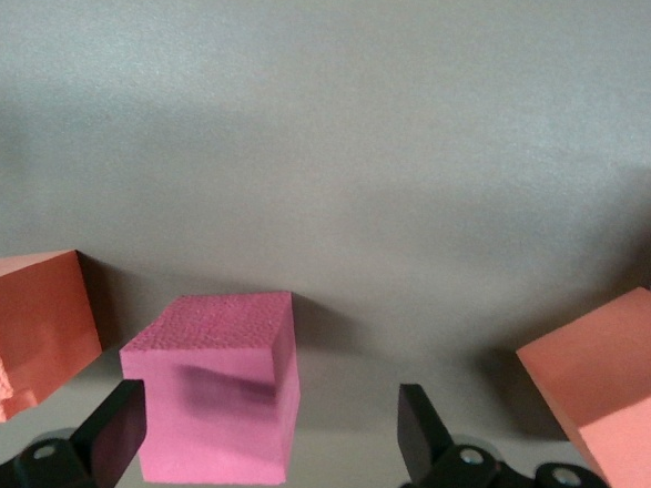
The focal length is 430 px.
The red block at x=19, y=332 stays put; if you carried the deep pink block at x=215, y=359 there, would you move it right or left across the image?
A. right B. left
B.
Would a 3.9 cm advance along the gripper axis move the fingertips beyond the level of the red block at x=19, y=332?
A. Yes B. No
A.
